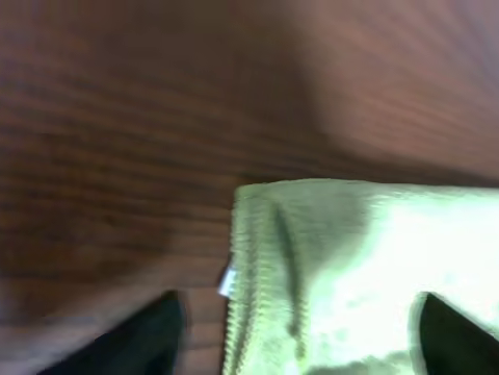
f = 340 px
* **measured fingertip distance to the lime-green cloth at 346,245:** 1.7 inches
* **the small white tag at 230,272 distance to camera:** 5.0 inches
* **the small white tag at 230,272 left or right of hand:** left
